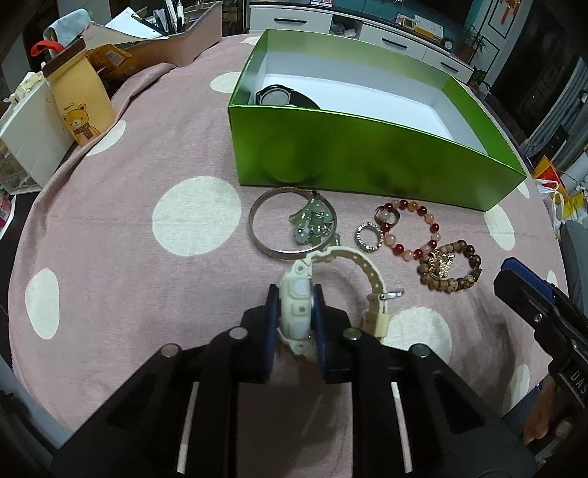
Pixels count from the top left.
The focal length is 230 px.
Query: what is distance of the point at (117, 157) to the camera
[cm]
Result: 17.4 cm.
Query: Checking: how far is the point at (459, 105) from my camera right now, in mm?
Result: 214 mm.
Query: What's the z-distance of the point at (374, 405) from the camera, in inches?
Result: 1.8 in.
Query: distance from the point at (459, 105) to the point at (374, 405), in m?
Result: 0.352 m.
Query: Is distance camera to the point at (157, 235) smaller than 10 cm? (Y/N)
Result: N.
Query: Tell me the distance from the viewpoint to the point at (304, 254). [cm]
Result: 14.8 cm.
